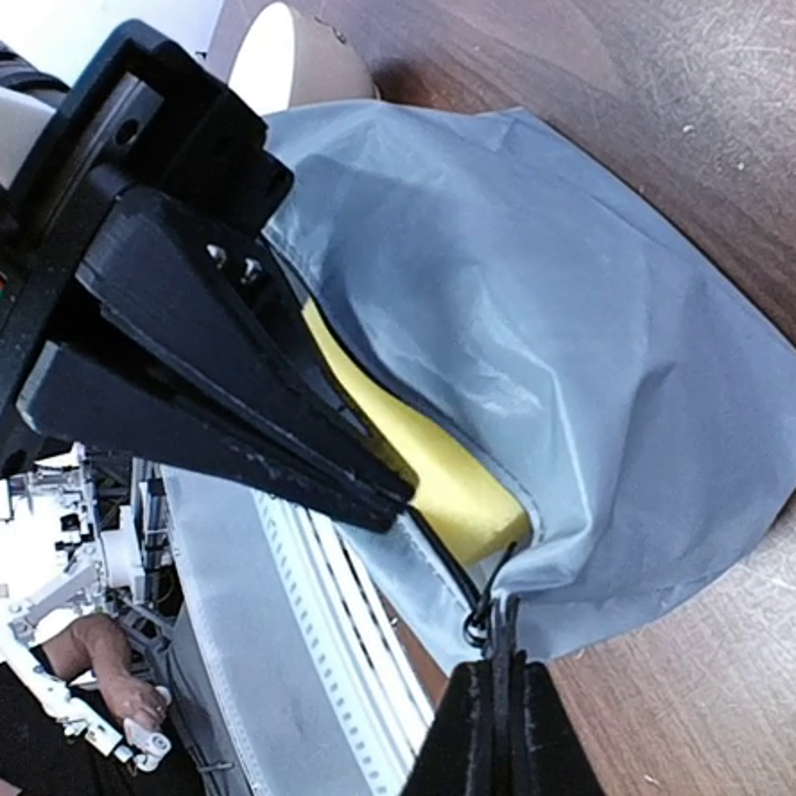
Query: What is the fingertip distance to the yellow sponge at (475, 517) in millimeters? A rough figure will do.
Result: 35
